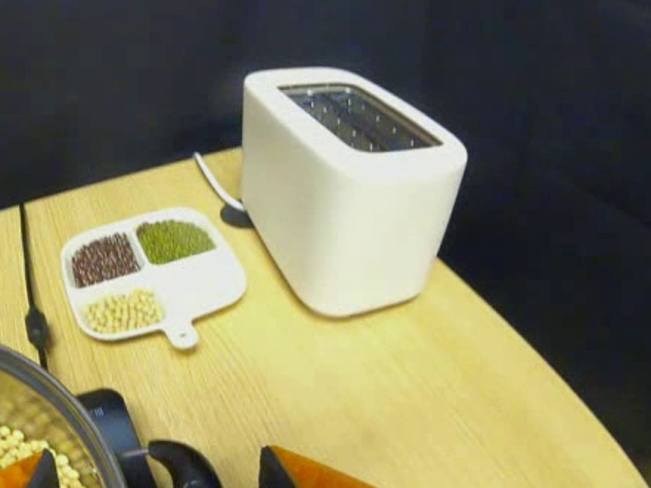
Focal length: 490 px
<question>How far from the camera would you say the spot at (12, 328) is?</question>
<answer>33.9 centimeters.</answer>
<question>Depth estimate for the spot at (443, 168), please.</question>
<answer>31.0 centimeters.</answer>
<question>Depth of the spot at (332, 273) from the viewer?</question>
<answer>35.0 centimeters.</answer>
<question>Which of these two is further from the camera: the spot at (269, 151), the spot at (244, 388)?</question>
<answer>The spot at (269, 151).</answer>
